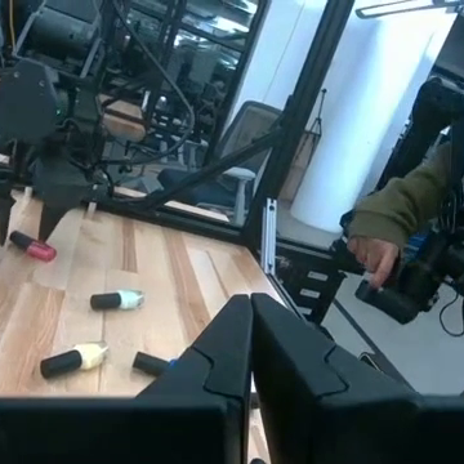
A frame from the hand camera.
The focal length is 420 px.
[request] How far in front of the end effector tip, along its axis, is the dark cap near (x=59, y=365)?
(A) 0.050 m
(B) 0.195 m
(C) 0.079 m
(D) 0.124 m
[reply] (B)
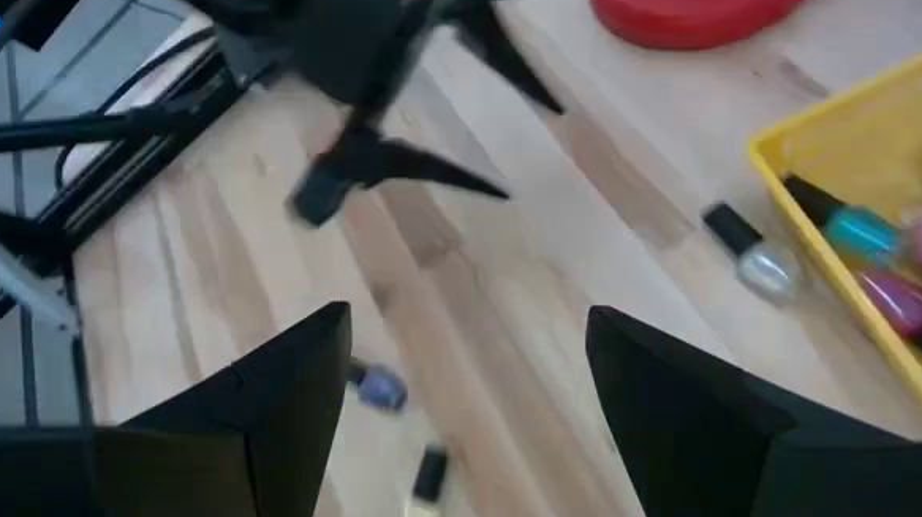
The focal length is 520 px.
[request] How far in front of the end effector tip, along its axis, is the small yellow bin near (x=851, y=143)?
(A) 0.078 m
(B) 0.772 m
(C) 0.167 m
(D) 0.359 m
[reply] (C)
